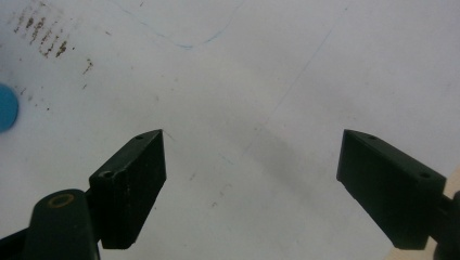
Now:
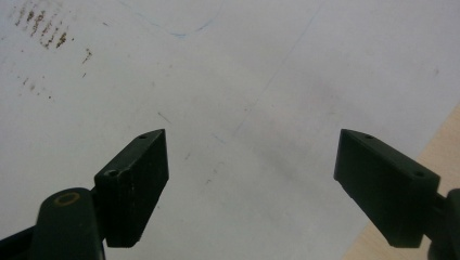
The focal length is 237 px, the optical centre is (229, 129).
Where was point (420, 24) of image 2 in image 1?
[447, 42]
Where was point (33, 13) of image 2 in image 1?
[32, 20]
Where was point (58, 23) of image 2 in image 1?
[58, 31]
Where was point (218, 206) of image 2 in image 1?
[224, 231]
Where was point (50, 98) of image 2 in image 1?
[48, 109]
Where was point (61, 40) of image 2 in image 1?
[61, 49]
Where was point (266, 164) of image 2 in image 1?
[276, 188]
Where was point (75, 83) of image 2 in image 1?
[75, 95]
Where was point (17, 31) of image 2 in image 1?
[16, 39]
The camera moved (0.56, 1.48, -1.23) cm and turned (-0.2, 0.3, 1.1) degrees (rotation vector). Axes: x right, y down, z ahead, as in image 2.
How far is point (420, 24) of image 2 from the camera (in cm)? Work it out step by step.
In image 1: (447, 42)
Lens distortion: small
Corrected for the turn = (447, 42) rotated by (0.2, -0.3, -1.1) degrees = (443, 37)
Shift in x = 443 − 420 = 23 px
Pixels from centre = 443 − 229 = 214 px
Depth = (focal length × move right − pixels from centre × move ahead) ÷ shift = (237 × 0.56 − 214 × (-1.23)) ÷ 23 = (132.72 − (-263.22)) ÷ 23 = 395.94 ÷ 23 = 17.2 cm
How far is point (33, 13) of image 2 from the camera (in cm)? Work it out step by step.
In image 1: (32, 20)
Lens distortion: small
Corrected for the turn = (32, 20) rotated by (0.2, -0.3, -1.1) degrees = (27, 22)
Shift in y = 22 − 13 = 9 px, too small to triangulate
Depth by eye ≈ 23.2 cm
